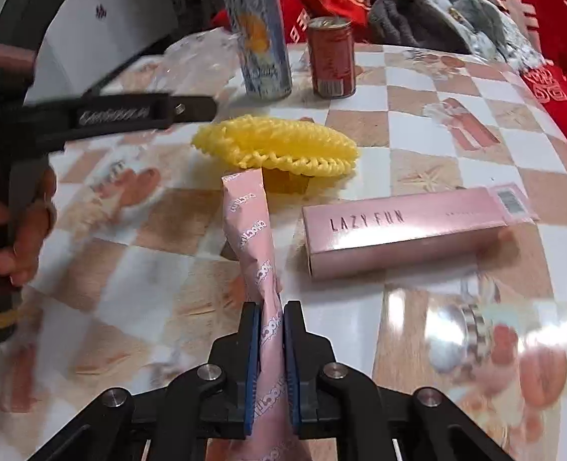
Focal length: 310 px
Pixel (379, 215) is at a depth of 0.164 meters.
The distance from the camera to pixel (505, 330) is 0.139 meters.
The estimated depth of pixel (111, 271) from the camera is 0.210 meters.
In this image, the depth of pixel (124, 308) is roughly 0.188 meters.
In camera coordinates, pixel (192, 131) has a depth of 0.317 meters.
The camera sees pixel (379, 212) at a depth of 0.166 meters.
The camera depth at pixel (176, 4) is 2.340 meters.
